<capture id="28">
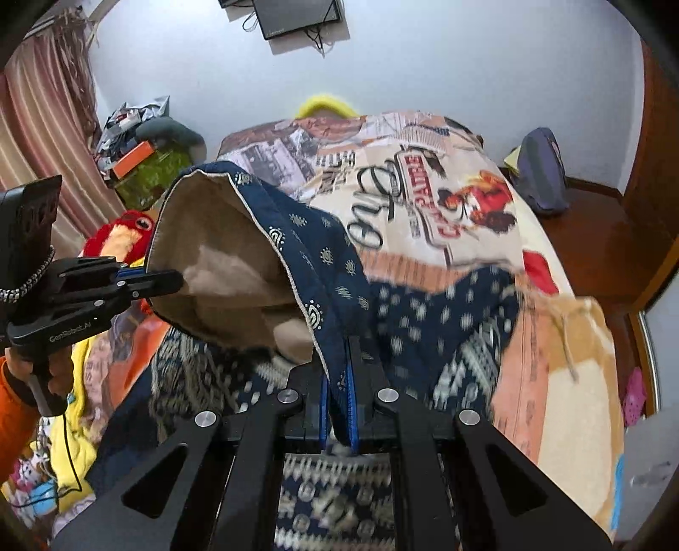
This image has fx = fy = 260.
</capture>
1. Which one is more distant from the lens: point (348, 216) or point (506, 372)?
point (348, 216)
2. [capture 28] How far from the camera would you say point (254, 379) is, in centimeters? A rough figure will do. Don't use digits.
twenty-four centimetres
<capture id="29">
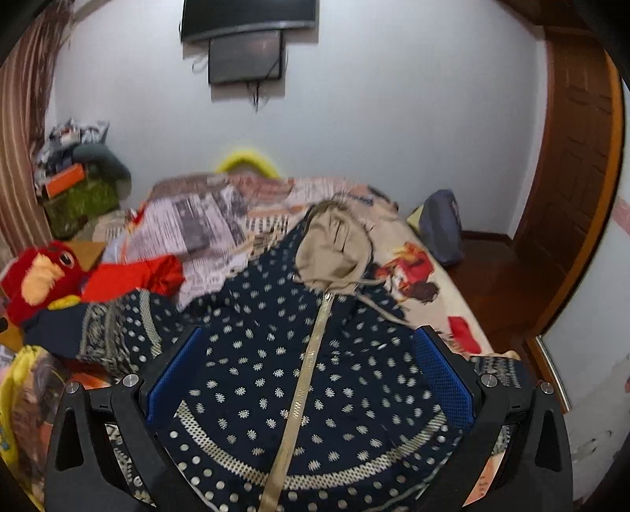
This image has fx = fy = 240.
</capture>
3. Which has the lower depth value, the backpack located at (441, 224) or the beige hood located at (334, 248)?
the beige hood
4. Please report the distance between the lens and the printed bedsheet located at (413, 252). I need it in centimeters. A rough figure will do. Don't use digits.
fifty-two centimetres
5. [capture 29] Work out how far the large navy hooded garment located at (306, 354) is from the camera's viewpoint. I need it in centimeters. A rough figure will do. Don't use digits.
twenty-nine centimetres
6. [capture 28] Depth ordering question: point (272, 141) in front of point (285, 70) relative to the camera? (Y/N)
Y
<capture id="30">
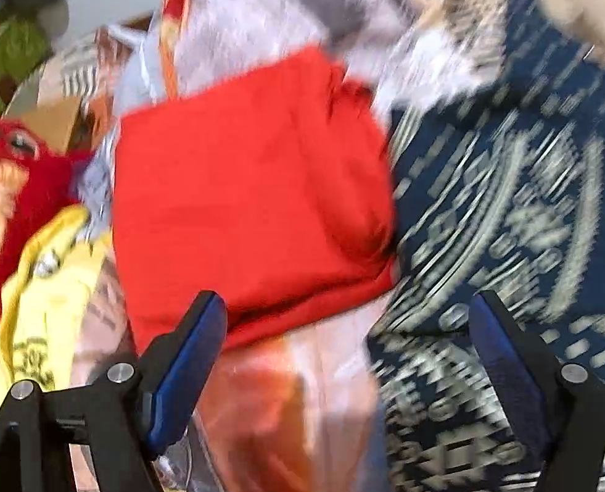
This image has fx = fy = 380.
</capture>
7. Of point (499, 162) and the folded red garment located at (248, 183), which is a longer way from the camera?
the folded red garment located at (248, 183)
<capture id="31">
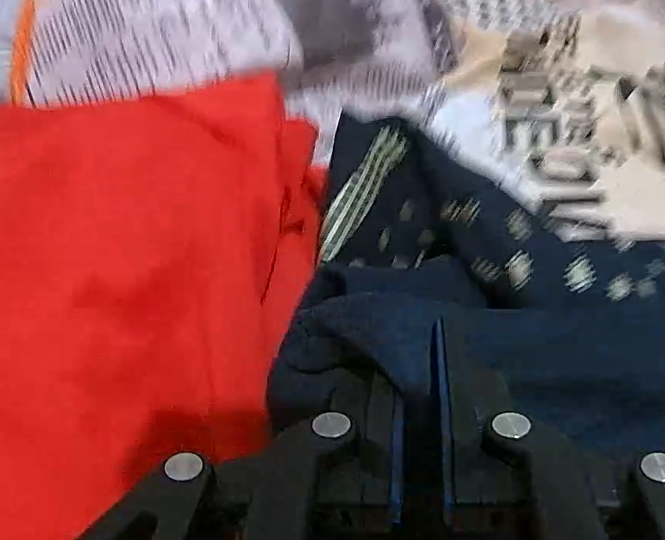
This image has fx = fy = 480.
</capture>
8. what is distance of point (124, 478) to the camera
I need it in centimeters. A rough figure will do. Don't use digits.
fifteen centimetres
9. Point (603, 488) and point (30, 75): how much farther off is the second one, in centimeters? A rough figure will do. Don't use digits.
seventeen centimetres
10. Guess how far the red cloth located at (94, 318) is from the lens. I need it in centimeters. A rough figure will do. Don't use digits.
seventeen centimetres
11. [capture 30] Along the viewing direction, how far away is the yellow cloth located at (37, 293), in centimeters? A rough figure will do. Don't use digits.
twenty-eight centimetres
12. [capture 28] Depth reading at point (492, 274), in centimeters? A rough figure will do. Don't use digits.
twenty-two centimetres
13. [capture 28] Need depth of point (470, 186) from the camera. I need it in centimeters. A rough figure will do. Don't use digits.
forty-four centimetres
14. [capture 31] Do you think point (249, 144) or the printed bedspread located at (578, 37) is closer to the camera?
point (249, 144)
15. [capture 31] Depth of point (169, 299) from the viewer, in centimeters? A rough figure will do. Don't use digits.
eighteen centimetres
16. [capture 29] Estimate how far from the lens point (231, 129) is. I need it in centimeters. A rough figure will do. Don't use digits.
one hundred seventeen centimetres
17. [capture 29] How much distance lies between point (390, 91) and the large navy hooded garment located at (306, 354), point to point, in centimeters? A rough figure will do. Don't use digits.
one hundred thirty-six centimetres
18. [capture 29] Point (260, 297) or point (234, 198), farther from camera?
point (234, 198)
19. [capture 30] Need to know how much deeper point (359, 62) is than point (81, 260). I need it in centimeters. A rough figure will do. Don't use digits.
seven centimetres
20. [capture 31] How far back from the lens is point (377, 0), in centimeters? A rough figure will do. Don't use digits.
twenty-nine centimetres
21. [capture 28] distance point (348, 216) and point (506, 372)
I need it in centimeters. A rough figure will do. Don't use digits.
thirty centimetres
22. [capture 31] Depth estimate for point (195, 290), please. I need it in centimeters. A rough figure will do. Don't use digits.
eighteen centimetres
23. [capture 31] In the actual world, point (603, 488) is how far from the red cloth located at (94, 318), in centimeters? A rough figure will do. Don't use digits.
seventeen centimetres
